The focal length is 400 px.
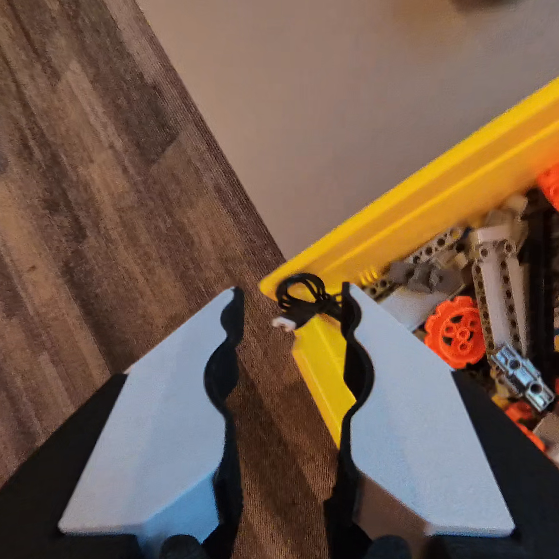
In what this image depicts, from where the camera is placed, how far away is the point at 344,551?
0.797 feet

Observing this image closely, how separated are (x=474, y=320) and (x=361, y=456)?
6.97 inches

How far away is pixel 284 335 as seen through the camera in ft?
3.584

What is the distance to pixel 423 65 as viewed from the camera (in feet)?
0.838

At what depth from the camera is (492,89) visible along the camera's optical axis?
237mm

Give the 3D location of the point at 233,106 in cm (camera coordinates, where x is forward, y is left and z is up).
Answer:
(31.8, 3.3, 12.4)

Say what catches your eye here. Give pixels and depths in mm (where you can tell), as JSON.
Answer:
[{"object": "yellow bin", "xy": [491, 157], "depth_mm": 162}, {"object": "thin black cable", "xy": [306, 296]}]

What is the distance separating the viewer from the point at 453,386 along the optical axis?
86 mm

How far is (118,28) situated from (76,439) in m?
1.586

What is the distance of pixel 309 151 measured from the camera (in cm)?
28.9

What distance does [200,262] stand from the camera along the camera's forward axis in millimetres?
1227

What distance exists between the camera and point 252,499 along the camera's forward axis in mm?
1131

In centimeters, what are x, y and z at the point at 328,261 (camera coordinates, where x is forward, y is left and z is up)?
(19.1, -2.3, 0.7)
